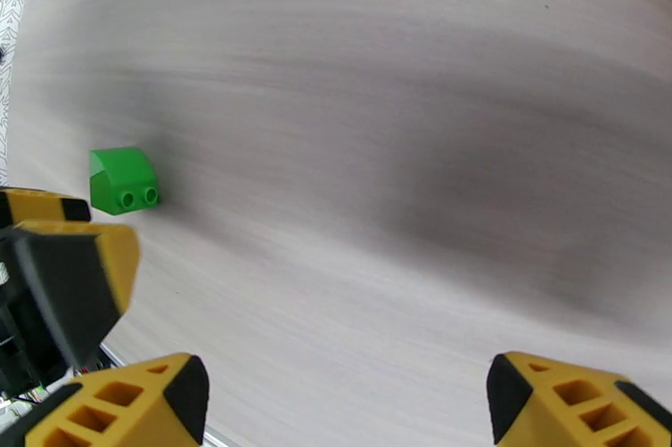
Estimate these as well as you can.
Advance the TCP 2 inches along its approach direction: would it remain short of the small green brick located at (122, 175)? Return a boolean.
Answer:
true
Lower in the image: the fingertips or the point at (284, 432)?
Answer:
the point at (284, 432)
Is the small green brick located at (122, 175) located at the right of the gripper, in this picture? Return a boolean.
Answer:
false
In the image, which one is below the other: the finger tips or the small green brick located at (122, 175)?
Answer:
the finger tips
